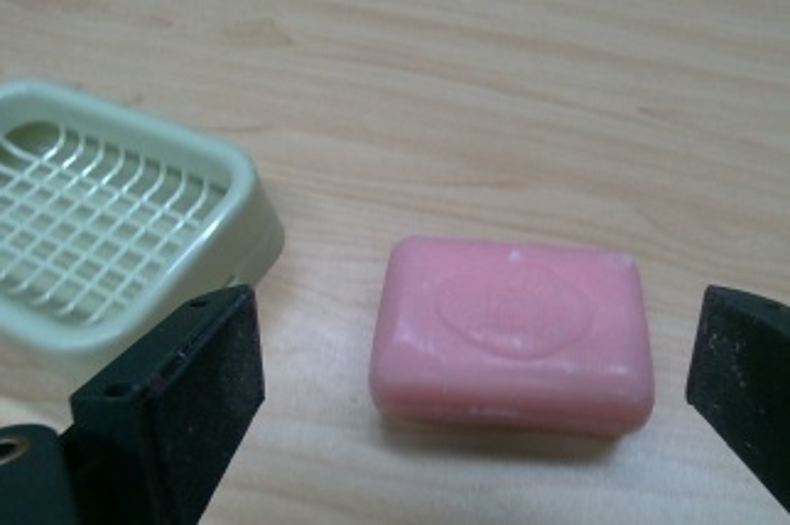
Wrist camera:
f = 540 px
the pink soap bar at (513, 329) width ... 5 centimeters
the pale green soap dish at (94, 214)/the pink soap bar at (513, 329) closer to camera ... the pink soap bar
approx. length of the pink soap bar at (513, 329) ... 7 centimeters
